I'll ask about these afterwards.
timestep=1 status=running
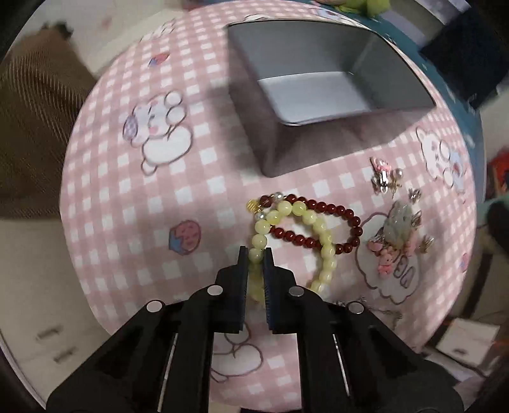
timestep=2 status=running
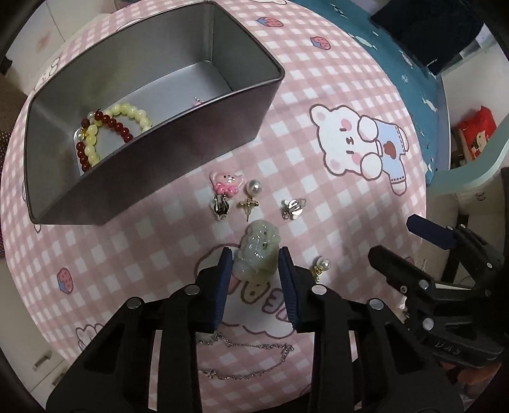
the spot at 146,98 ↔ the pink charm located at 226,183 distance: 101 mm
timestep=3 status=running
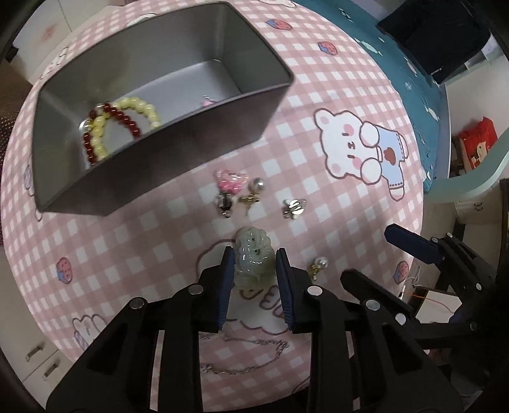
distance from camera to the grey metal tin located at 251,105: 81 mm
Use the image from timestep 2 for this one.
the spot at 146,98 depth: 123 mm
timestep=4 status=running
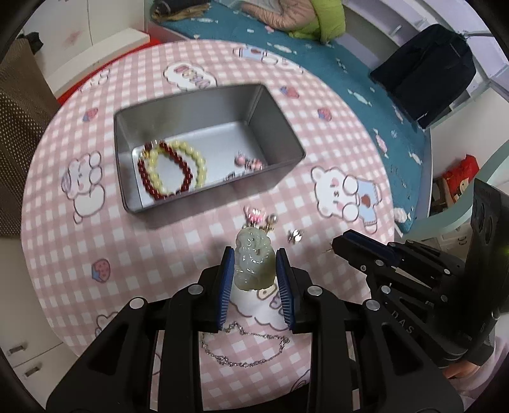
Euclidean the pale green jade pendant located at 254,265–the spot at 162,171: 133 mm
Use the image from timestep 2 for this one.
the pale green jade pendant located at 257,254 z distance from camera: 127 mm
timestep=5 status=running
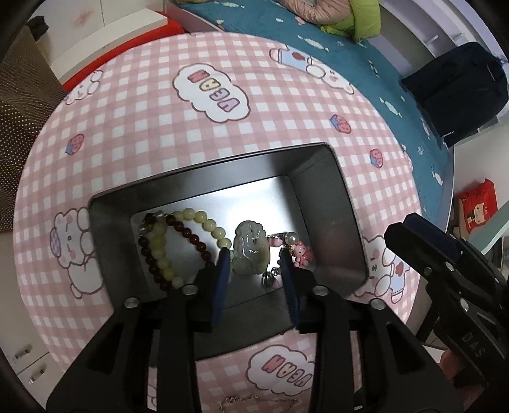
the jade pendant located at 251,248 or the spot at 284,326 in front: The spot at 284,326
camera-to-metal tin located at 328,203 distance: 130 mm
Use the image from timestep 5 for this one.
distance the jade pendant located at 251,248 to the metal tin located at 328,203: 66 mm
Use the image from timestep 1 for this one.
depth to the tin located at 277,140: 85 mm
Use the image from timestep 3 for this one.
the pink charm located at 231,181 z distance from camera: 131 mm
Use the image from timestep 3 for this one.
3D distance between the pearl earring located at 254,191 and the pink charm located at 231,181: 18 mm
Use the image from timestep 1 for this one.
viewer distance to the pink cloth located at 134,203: 129 mm
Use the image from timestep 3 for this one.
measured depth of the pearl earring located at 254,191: 135 mm
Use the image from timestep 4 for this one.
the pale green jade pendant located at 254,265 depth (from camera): 123 mm
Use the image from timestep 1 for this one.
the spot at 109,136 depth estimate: 137 mm
